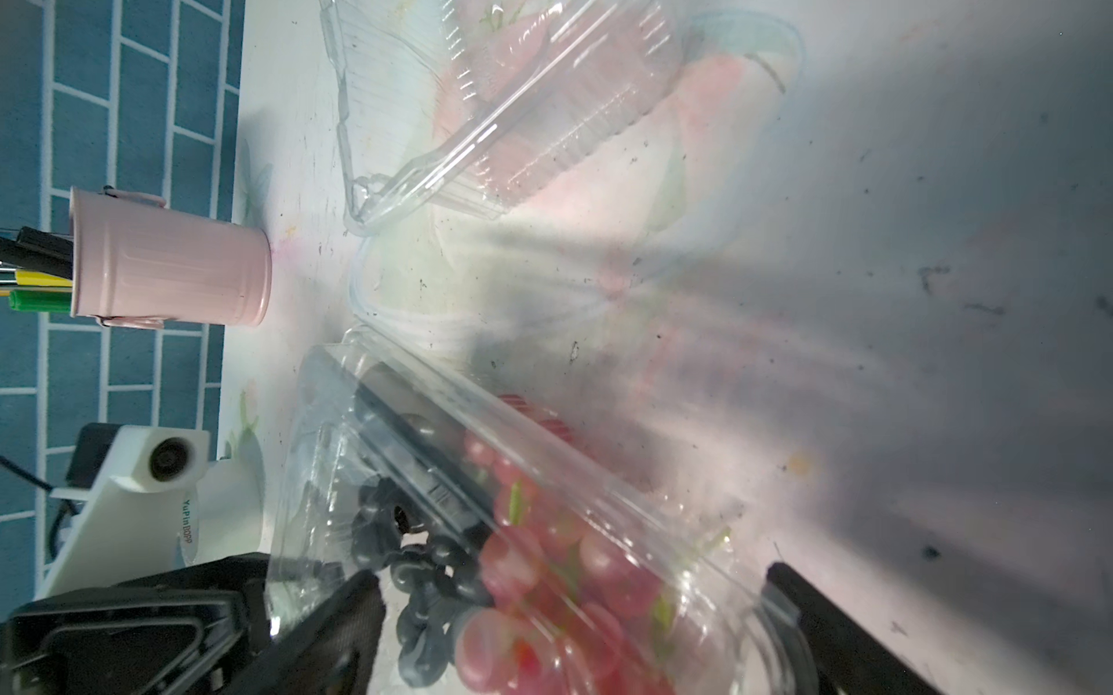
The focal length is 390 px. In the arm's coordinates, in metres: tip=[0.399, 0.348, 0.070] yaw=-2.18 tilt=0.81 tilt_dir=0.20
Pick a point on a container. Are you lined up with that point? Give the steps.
Container: at (164, 264)
Where the gripper would land if lowered straight down: (654, 519)
Gap right in the image ≈ -0.379 m
Gap up in the image ≈ 0.131 m
Image right, in the arm's axes = (cos(yaw), sin(yaw)) = (cos(-2.18), sin(-2.18)) = (-0.572, -0.820)
Image up, in the arm's axes = (-sin(yaw), cos(yaw)) = (0.820, -0.572)
Move = gap right × image right + gap up × image up = -0.379 × (-0.572, -0.820) + 0.131 × (0.820, -0.572) = (0.324, 0.236) m
Target = tip + move = (0.399, 0.348) + (0.324, 0.236) = (0.723, 0.584) m
Length of the move = √(0.324² + 0.236²) = 0.401 m
Lined up (within 0.02 m)? 0.401 ≥ 0.02, so no
